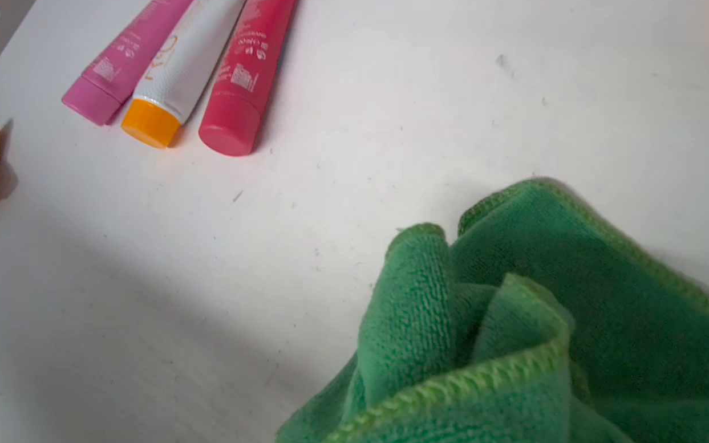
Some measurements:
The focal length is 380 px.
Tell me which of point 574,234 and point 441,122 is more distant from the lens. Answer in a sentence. I think point 441,122.
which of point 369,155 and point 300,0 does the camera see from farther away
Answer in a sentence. Point 300,0 is further away.
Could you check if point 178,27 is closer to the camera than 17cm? No
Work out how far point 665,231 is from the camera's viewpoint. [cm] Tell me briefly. Estimated at 11.7cm.
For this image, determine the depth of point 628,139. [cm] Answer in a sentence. That's 12.8cm.
